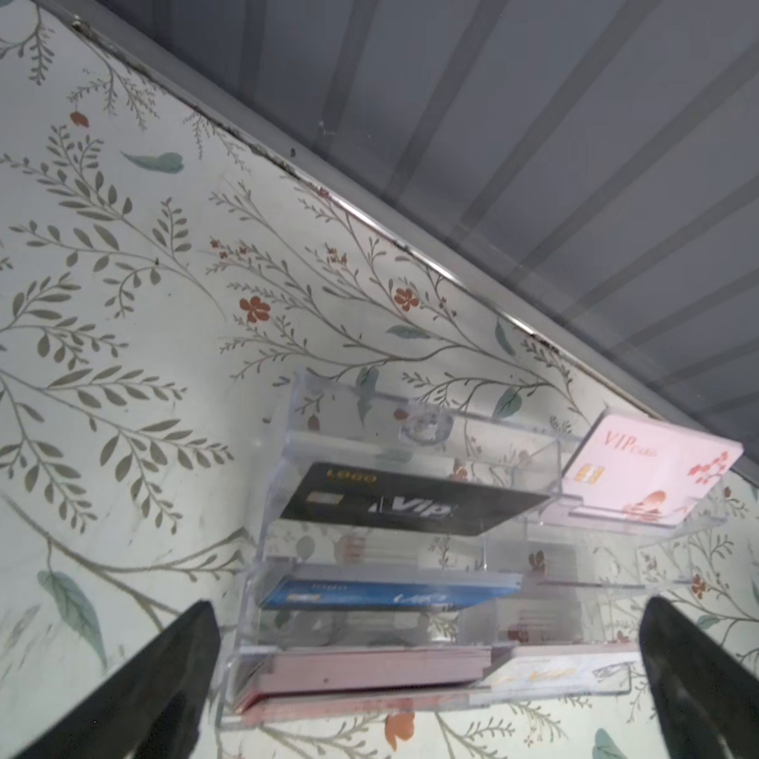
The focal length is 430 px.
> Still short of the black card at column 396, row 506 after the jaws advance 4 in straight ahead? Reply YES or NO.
NO.
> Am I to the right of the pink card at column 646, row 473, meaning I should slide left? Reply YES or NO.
NO.
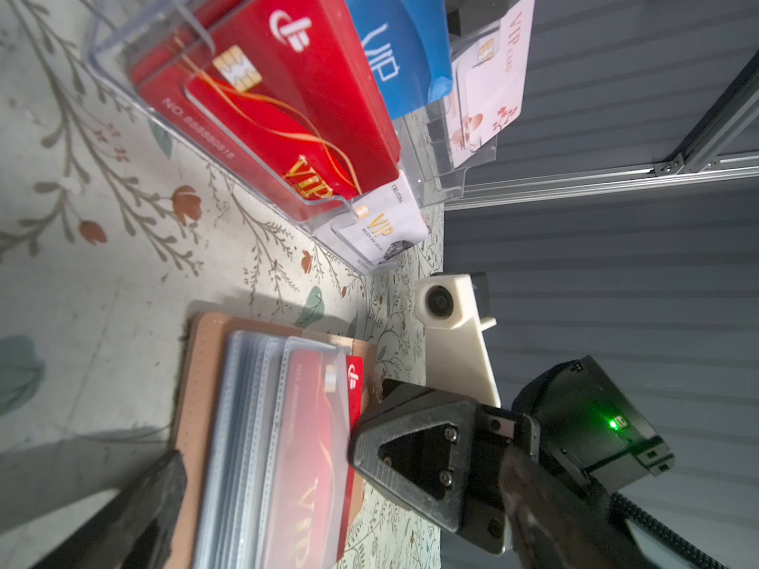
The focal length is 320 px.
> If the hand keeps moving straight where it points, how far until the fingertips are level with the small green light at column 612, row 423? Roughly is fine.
About 3 in, forward only.
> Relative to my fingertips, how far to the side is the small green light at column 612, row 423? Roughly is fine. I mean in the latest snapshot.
Looks like 7 in to the right.
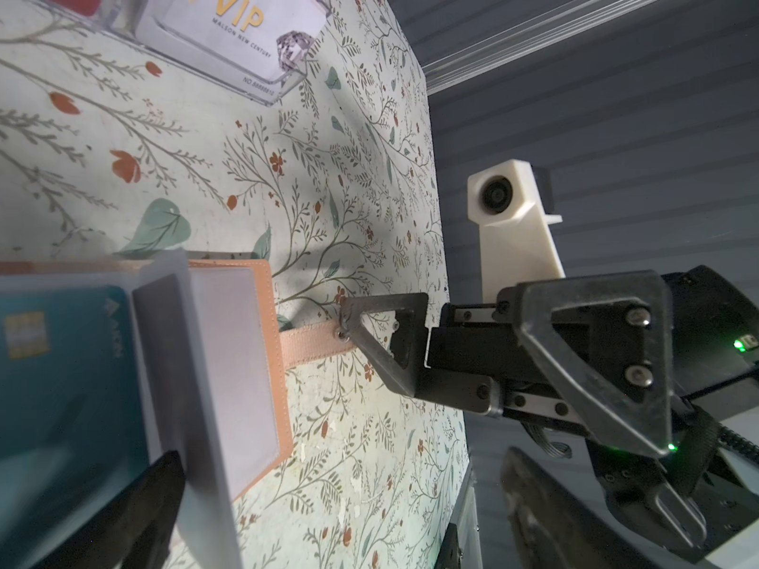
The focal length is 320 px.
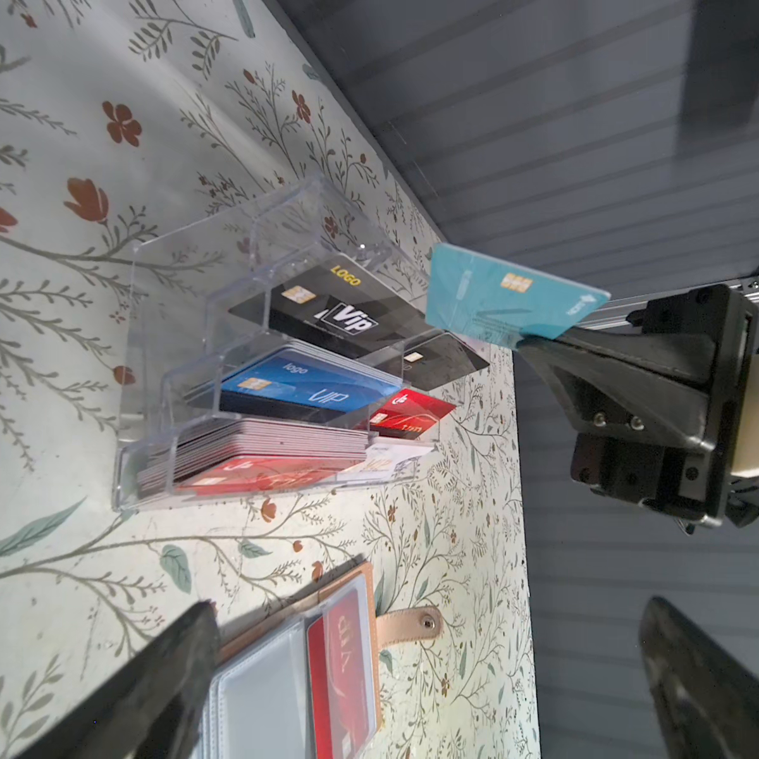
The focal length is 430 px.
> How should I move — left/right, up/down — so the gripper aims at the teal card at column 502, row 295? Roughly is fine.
1 in to the right and 2 in up should do it.
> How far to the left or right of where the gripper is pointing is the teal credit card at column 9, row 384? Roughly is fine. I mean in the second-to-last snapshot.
Close to 3 in to the left.
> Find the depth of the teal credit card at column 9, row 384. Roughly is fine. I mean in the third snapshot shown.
Its depth is about 3 in.
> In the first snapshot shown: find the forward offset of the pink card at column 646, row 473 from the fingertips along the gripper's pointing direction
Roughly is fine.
Estimated 3 in.
